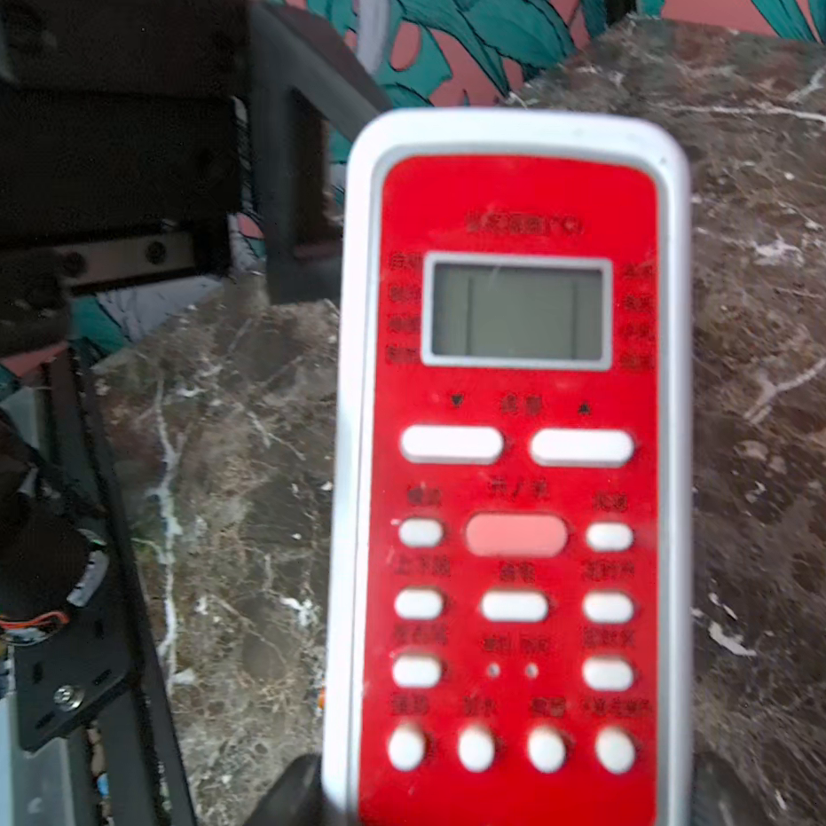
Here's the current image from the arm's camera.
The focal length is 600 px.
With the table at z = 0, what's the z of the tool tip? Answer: 180 mm
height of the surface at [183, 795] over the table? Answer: 0 mm
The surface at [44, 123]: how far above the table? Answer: 253 mm
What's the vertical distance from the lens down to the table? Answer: 281 mm
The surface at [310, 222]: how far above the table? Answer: 211 mm
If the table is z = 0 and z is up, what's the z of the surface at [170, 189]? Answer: 230 mm
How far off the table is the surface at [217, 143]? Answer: 232 mm
